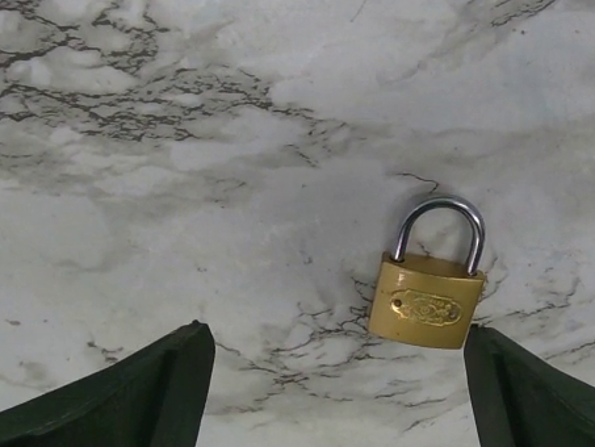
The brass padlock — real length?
5.6 cm
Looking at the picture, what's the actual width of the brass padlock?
3.6 cm
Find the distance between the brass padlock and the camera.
18.2 cm
